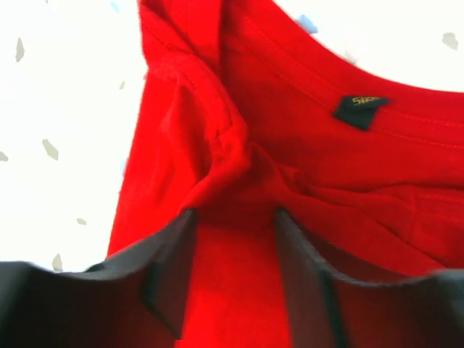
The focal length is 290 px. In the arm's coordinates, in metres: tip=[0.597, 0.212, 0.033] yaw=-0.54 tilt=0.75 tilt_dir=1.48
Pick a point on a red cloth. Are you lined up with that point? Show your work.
Red cloth: pixel (239, 139)
Going straight down, the gripper lands at: (235, 212)
Gap right in the picture ≈ 0.008 m
Gap up in the picture ≈ 0.040 m
Picture right, in the arm's axes = (cos(yaw), sin(yaw)) = (cos(-0.54), sin(-0.54)) = (0.858, -0.514)
Picture up, in the arm's axes = (-sin(yaw), cos(yaw)) = (0.514, 0.858)
Move = gap right × picture right + gap up × picture up = 0.008 × (0.858, -0.514) + 0.040 × (0.514, 0.858) = (0.027, 0.030) m
Target = tip + move = (0.597, 0.212) + (0.027, 0.030) = (0.624, 0.242) m
Length of the move = √(0.027² + 0.030²) = 0.040 m
Lined up (within 0.02 m)? 0.040 ≥ 0.02, so no
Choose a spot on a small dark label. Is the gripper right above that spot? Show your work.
Small dark label: pixel (357, 110)
Going straight down, the gripper lands at: (235, 212)
Gap right in the picture ≈ 0.055 m
Gap up in the picture ≈ 0.052 m
Picture right, in the arm's axes = (cos(yaw), sin(yaw)) = (cos(-0.54), sin(-0.54)) = (0.858, -0.514)
Picture up, in the arm's axes = (-sin(yaw), cos(yaw)) = (0.514, 0.858)
Move = gap right × picture right + gap up × picture up = 0.055 × (0.858, -0.514) + 0.052 × (0.514, 0.858) = (0.074, 0.016) m
Target = tip + move = (0.597, 0.212) + (0.074, 0.016) = (0.671, 0.228) m
Length of the move = √(0.074² + 0.016²) = 0.076 m
Lined up (within 0.02 m)? 0.076 ≥ 0.02, so no
